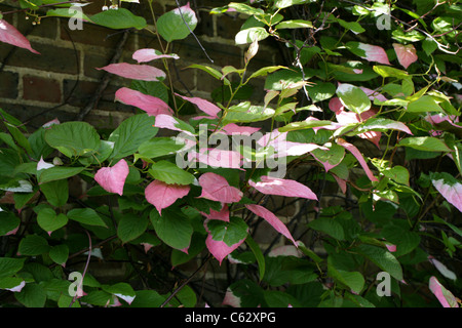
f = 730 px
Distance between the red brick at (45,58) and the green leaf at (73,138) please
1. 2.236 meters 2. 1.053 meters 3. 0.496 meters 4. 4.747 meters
3
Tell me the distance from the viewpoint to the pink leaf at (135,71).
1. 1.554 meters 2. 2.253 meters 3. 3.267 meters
1
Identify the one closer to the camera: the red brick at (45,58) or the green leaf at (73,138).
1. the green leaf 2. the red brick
1
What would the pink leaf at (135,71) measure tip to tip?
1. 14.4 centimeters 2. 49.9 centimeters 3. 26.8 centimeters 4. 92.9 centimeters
1
